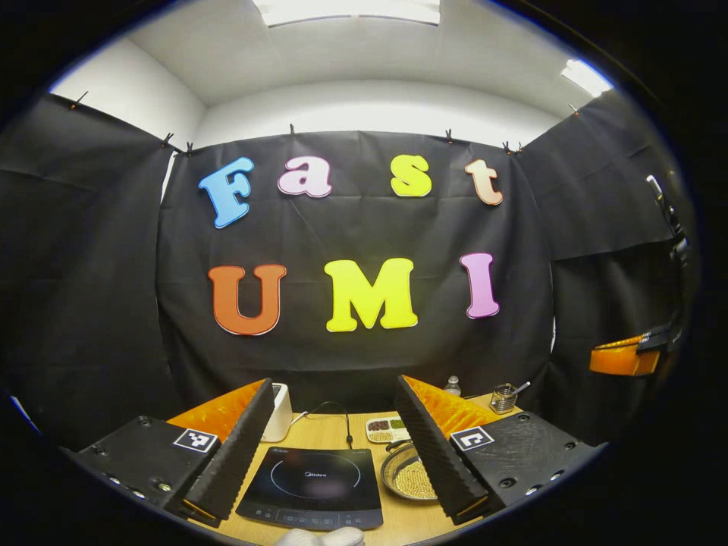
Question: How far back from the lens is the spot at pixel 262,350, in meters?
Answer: The spot at pixel 262,350 sits 0.805 meters from the camera.

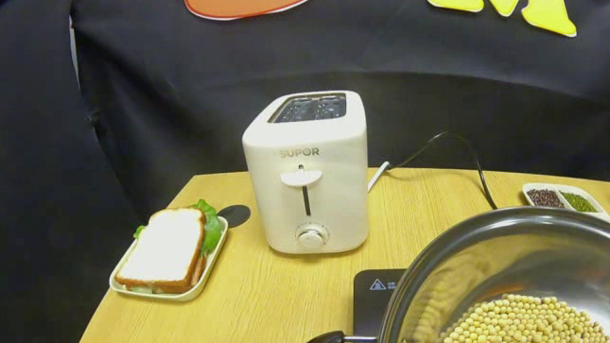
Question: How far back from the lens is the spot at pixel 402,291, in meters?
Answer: The spot at pixel 402,291 sits 0.129 meters from the camera.

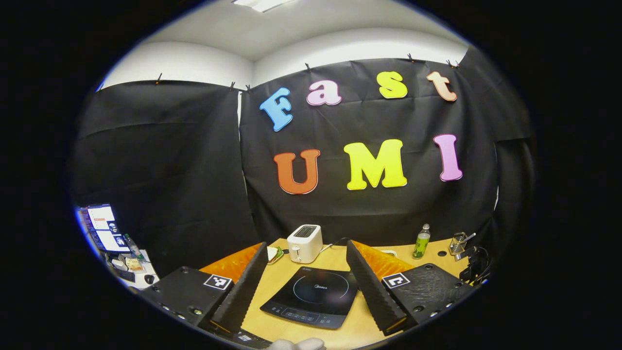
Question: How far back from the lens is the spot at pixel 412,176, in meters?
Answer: The spot at pixel 412,176 sits 0.726 meters from the camera.

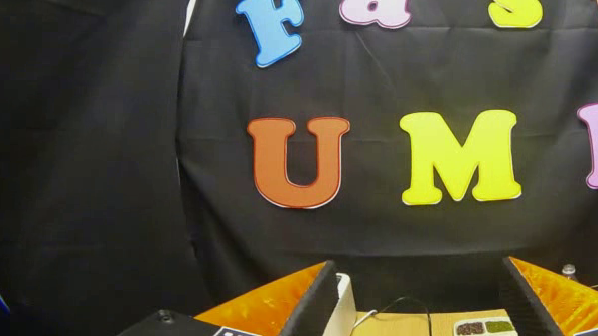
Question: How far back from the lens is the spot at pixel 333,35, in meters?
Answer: The spot at pixel 333,35 sits 0.908 meters from the camera.

